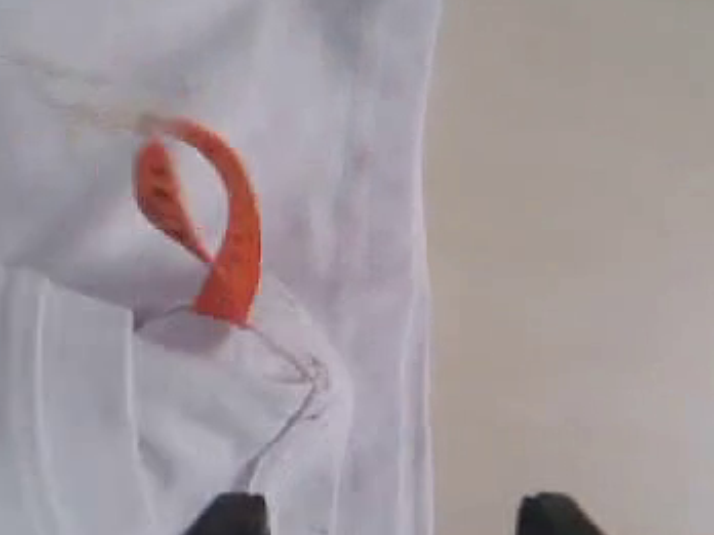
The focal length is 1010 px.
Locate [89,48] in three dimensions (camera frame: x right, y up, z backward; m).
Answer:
(-0.066, 0.054, -0.255)

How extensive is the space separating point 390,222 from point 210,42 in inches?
2.60

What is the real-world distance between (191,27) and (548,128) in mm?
103

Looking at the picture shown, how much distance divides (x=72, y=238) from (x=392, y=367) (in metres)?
0.089

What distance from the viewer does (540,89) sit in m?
0.288

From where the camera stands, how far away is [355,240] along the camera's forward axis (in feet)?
0.887

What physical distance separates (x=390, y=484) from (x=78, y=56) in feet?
0.447

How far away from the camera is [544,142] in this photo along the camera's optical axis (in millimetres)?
288

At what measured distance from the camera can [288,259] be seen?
0.876 feet

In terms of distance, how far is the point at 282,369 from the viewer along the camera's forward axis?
264mm

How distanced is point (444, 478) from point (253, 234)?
0.277 ft

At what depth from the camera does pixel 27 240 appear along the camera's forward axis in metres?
0.250

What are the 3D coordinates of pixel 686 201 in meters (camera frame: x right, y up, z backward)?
(0.098, 0.020, -0.300)

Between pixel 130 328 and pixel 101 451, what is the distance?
3.1 cm

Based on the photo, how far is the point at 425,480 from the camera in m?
0.273

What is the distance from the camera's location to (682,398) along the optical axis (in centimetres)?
29.8

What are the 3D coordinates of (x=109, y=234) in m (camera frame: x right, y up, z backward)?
(-0.061, 0.008, -0.255)

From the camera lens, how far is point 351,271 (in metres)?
0.270
